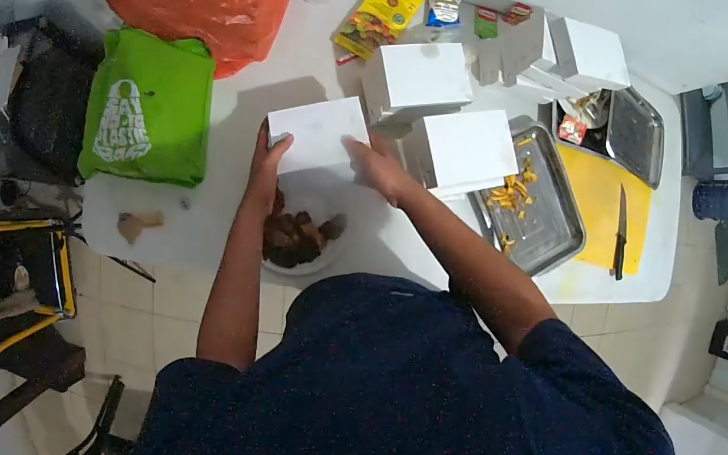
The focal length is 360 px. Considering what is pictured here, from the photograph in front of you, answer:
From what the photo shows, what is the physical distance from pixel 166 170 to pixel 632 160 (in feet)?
3.963

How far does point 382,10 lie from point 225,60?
1.206 feet

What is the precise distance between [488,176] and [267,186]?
1.204ft

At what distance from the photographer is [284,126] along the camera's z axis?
1.918ft

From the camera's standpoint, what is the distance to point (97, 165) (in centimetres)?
55.5

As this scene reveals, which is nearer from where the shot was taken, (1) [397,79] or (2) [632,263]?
(1) [397,79]

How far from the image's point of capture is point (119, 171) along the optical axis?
22.77 inches

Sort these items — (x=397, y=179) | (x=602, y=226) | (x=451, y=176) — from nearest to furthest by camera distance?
1. (x=397, y=179)
2. (x=451, y=176)
3. (x=602, y=226)

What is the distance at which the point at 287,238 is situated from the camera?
0.717m

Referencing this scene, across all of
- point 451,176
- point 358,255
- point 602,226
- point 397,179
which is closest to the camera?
point 397,179

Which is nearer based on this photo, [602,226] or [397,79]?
[397,79]

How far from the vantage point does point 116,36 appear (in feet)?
1.700

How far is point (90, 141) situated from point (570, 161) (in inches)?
43.77

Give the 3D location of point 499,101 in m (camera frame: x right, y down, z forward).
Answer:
(0.342, -0.316, 0.828)

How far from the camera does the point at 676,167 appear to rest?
922 mm

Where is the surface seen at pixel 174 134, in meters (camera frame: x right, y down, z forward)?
(-0.365, -0.175, 0.612)

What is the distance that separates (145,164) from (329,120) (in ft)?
1.208

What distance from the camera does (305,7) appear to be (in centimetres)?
70.4

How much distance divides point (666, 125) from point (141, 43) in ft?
5.041

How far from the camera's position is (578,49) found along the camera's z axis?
1.711ft

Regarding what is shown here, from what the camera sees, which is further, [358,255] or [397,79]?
[358,255]

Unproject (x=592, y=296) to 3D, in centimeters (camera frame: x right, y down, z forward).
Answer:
(62.3, 19.7, 83.8)

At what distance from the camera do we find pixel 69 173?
2.802ft
